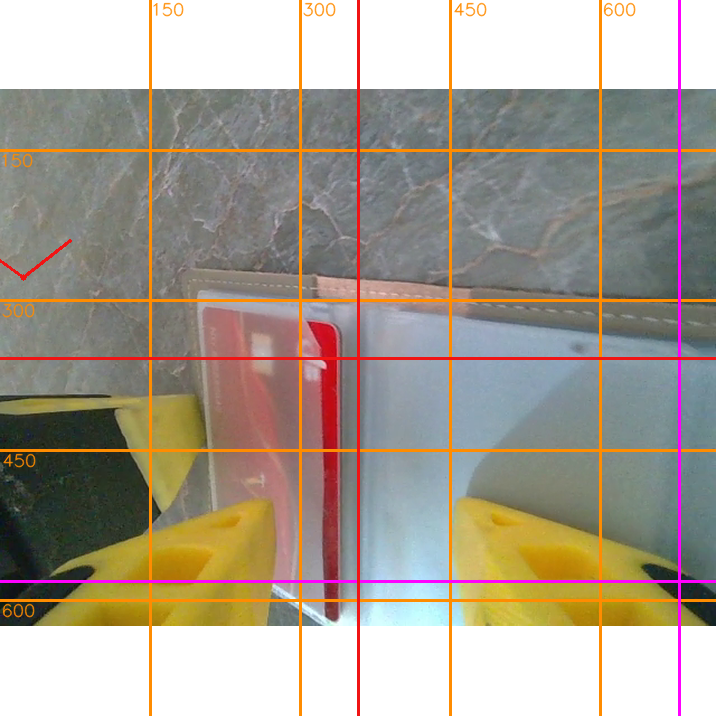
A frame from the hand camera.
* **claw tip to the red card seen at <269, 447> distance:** 5cm
